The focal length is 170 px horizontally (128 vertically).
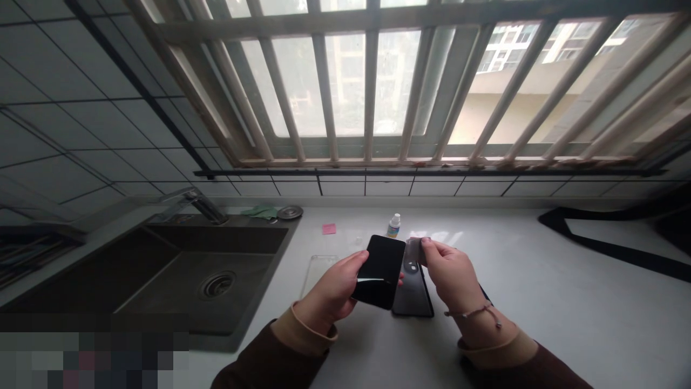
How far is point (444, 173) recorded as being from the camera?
51.8 centimetres

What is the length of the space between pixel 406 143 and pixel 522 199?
0.467 m

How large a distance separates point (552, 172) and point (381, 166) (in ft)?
1.597

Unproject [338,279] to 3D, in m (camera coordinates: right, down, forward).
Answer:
(-0.019, 0.170, 0.263)

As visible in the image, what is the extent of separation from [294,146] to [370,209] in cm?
36.0

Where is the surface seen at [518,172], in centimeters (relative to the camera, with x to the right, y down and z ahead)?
(48.6, -8.9, 50.2)

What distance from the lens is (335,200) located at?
2.011ft

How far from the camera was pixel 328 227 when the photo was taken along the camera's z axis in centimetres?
53.6

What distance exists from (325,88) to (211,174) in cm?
48.2

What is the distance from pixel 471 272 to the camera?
0.926 feet

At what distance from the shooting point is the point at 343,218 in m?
0.568

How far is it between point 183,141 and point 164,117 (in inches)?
3.09

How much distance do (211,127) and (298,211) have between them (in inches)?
15.42

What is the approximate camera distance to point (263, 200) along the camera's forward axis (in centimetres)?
62.4

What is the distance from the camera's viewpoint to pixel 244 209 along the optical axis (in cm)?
61.0

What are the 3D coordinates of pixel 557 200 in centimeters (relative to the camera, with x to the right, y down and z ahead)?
(65.9, 2.0, 55.1)

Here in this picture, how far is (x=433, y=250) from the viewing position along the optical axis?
315mm

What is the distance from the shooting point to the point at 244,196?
0.619 m
